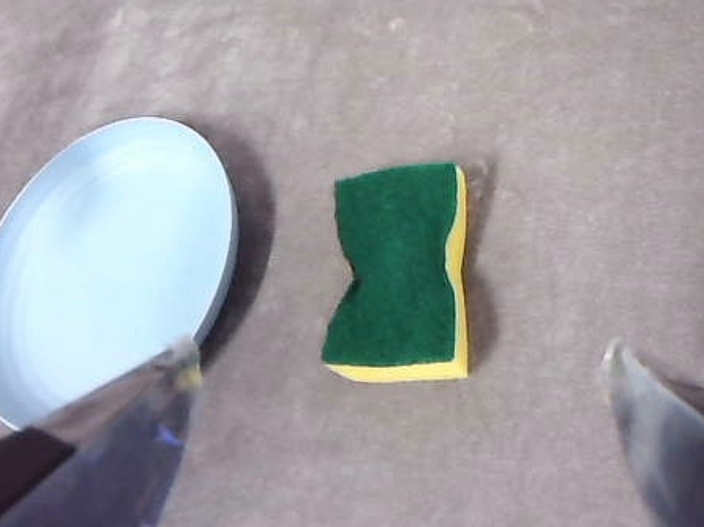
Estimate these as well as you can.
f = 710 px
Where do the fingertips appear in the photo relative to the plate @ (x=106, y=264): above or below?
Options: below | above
below
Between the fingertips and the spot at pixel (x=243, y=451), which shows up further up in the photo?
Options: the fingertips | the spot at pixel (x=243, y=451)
the fingertips
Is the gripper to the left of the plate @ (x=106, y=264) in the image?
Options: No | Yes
No
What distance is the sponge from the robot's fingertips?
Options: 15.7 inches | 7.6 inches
7.6 inches
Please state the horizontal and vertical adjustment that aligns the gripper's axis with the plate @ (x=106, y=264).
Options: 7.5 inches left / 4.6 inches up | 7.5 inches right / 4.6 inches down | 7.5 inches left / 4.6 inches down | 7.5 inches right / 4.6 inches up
7.5 inches left / 4.6 inches down
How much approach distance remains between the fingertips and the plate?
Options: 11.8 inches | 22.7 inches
11.8 inches
